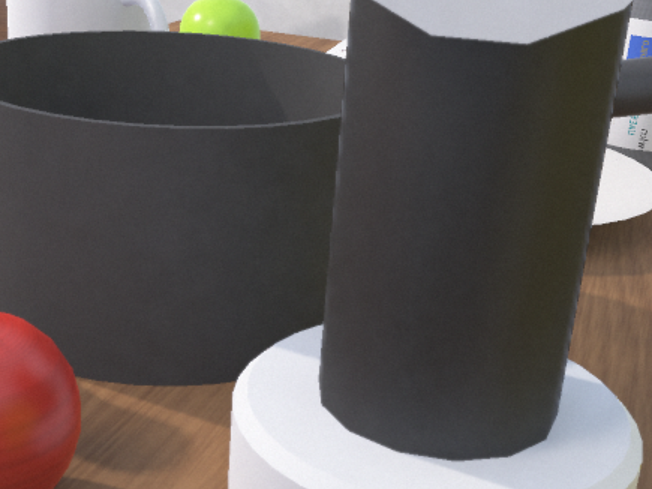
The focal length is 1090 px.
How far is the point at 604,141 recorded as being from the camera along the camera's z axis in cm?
28.1

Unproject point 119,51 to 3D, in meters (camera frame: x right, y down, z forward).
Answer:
(-0.095, -0.088, 0.498)

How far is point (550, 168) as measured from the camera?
0.861 ft

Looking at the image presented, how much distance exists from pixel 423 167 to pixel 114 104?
0.276m

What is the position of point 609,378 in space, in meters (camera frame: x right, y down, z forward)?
(0.108, 0.051, 0.418)

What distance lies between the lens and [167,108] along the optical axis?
0.513m

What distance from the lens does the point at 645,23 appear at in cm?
65.9

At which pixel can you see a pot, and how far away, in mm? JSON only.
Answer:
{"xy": [185, 206], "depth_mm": 359}

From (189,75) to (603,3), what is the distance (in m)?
0.308

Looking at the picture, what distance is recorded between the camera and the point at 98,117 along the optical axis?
503mm

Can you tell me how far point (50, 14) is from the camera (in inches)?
24.13

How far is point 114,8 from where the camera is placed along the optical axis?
2.033 ft

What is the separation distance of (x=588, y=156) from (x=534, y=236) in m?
0.024

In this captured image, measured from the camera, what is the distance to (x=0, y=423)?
0.895 ft
